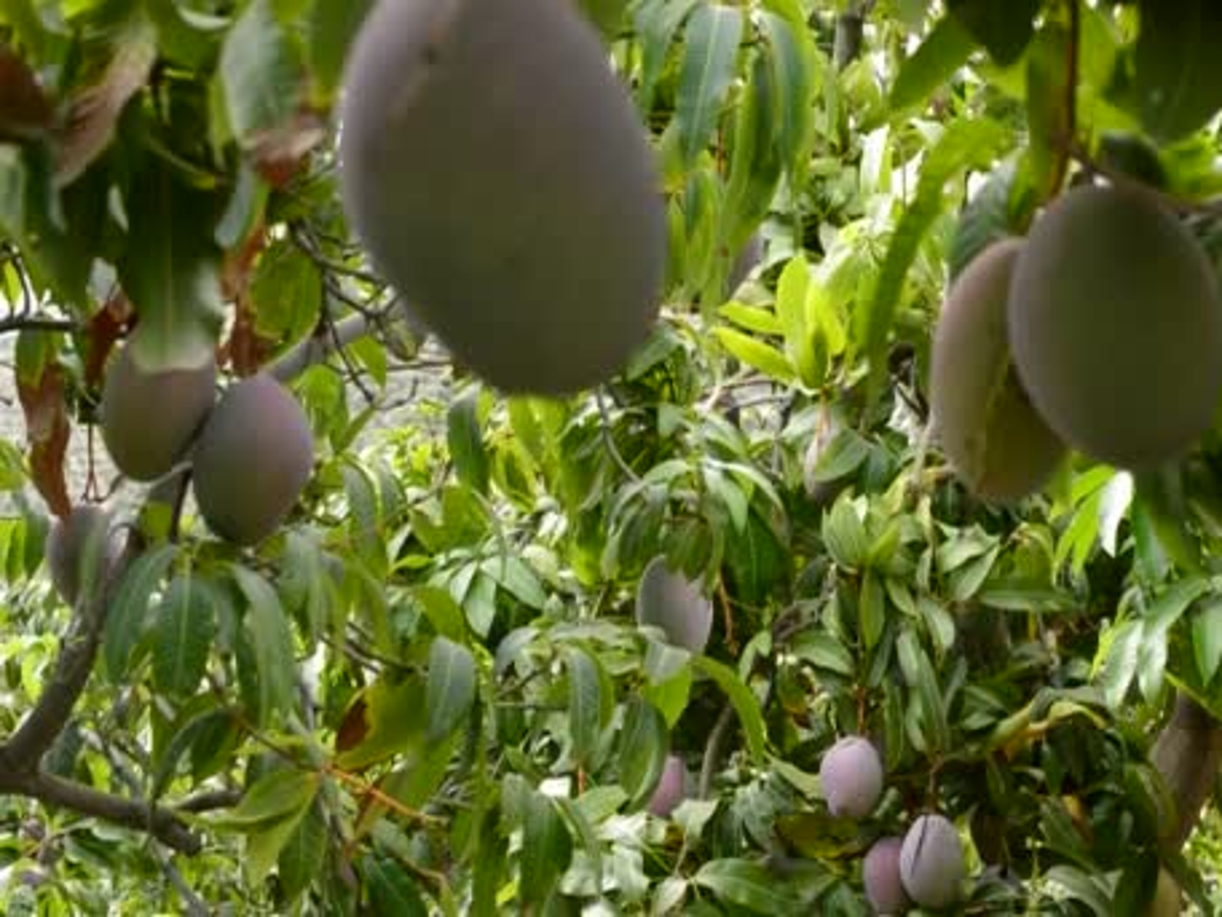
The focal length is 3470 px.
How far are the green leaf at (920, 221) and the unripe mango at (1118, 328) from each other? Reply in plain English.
About 0.29 meters apart.

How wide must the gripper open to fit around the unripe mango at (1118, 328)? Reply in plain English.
My estimate is 0.09 meters.

